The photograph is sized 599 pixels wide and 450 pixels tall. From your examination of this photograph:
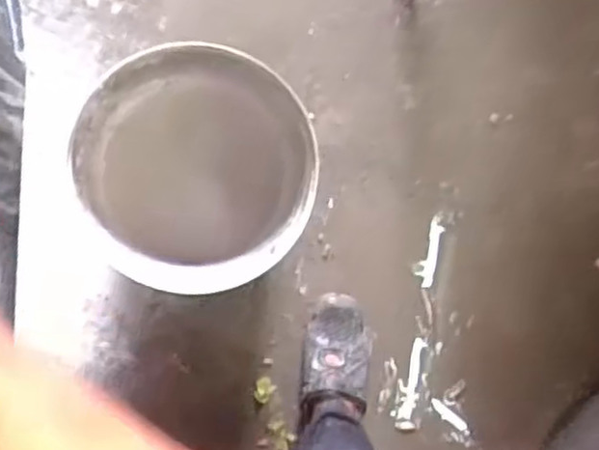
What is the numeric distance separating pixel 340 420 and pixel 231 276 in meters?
0.32

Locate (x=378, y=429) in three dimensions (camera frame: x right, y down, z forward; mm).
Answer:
(137, 354, 1257)

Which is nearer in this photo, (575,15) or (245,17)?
(245,17)

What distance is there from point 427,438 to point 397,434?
0.05m

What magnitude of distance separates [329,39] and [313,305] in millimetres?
435

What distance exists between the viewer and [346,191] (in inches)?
47.42

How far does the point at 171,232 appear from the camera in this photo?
46.53 inches

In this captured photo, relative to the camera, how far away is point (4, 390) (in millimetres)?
325

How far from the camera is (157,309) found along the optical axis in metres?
1.13

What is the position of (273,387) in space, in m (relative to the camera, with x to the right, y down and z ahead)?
(-0.043, 0.265, 1.180)

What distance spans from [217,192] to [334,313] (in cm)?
26.7

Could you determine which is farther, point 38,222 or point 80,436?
point 38,222

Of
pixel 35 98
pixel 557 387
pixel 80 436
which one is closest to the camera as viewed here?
pixel 80 436

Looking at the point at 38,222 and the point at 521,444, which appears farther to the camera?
the point at 521,444

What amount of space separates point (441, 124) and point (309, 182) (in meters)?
0.43

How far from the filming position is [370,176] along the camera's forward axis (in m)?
1.22

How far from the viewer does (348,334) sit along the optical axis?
3.826 feet

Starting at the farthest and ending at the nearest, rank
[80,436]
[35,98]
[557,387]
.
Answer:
1. [557,387]
2. [35,98]
3. [80,436]

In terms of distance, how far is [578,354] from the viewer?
1.26m

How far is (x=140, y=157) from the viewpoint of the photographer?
1.18 metres

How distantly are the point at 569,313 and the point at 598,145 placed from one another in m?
0.29

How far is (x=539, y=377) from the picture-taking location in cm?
126.8

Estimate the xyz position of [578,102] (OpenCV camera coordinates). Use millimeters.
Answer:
(497, -218, 1293)
